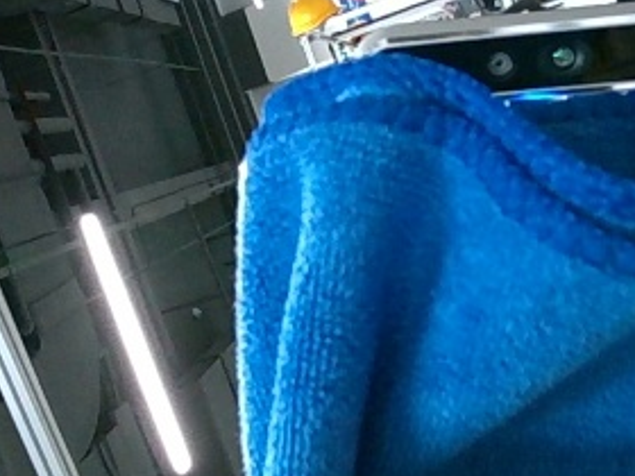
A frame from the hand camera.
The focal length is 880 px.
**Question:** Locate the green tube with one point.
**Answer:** not in this picture

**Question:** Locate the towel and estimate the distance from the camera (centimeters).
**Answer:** <583, 388>, 13 cm

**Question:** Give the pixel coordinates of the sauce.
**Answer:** can't see any sauce

